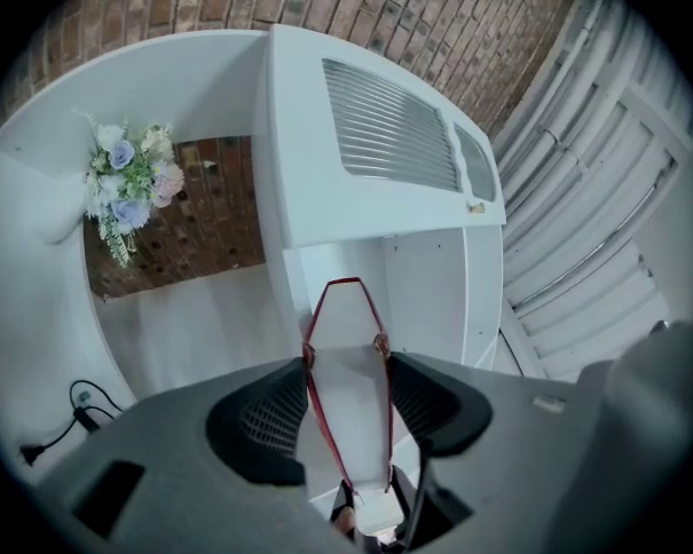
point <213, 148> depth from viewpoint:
336 mm.
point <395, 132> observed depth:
182 mm.
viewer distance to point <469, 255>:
542 mm.
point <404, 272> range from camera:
444 mm.
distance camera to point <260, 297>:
759 mm.
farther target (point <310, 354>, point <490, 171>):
Point <490, 171>.
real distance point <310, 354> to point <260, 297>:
774 mm.
